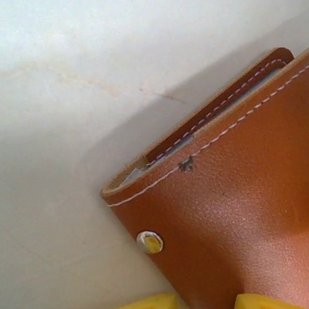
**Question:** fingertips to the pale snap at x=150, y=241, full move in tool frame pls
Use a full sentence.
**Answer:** For the tool tip to get to the pale snap at x=150, y=241, move it 0.5 inches left, 1.0 inches up and 0.2 inches back.

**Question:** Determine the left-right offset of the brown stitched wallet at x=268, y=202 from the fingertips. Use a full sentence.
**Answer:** Taken left-right from the claw, the brown stitched wallet at x=268, y=202 is located 0.6 inches right.

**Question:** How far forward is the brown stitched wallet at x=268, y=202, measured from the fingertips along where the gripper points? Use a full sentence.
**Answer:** Moving straight along its axis, the tool tip reaches the level of the brown stitched wallet at x=268, y=202 after 0.3 inches.

